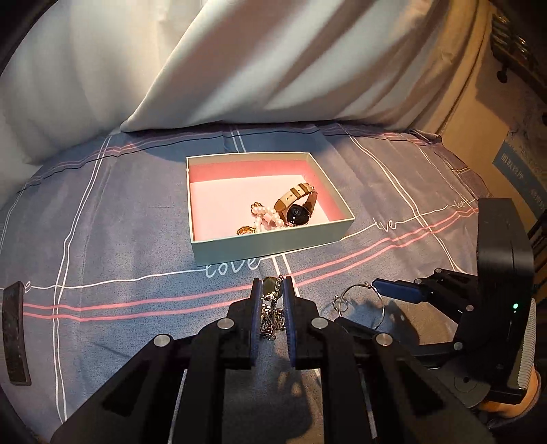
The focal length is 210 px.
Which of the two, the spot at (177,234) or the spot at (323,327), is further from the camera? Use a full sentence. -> From the camera's viewpoint, the farther of the spot at (177,234) and the spot at (323,327) is the spot at (177,234).
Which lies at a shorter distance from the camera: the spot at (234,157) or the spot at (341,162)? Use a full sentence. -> Comparing the spot at (234,157) and the spot at (341,162), the smaller distance from the camera belongs to the spot at (234,157).
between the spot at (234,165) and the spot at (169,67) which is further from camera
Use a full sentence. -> Of the spot at (234,165) and the spot at (169,67), the one sitting further away is the spot at (234,165).
